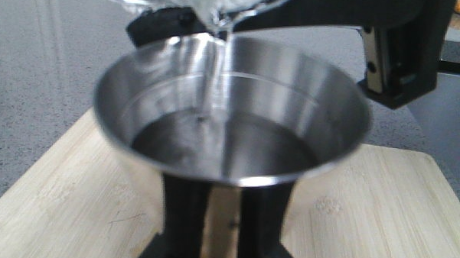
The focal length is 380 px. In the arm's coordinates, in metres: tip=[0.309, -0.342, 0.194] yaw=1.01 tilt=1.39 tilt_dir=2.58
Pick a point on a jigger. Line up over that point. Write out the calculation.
Jigger: at (216, 161)
Where the gripper would land: (214, 245)
Gap right in the image ≈ -0.002 m
Gap up in the image ≈ -0.012 m, ignoring height (the point only appears above the landing spot because of the viewpoint)
Image right, in the arm's axes = (cos(yaw), sin(yaw)) = (cos(1.01), sin(1.01)) = (0.532, 0.847)
Image up, in the arm's axes = (-sin(yaw), cos(yaw)) = (-0.847, 0.532)
Move = gap right × image right + gap up × image up = -0.002 × (0.532, 0.847) + (-0.012) × (-0.847, 0.532) = (0.009, -0.008) m
New position = tip + move = (0.309, -0.342) + (0.009, -0.008) = (0.318, -0.350) m
Length of the move = √(0.009² + (-0.008)²) = 0.012 m
Already lined up (within 0.02 m)? 0.012 < 0.02, so yes
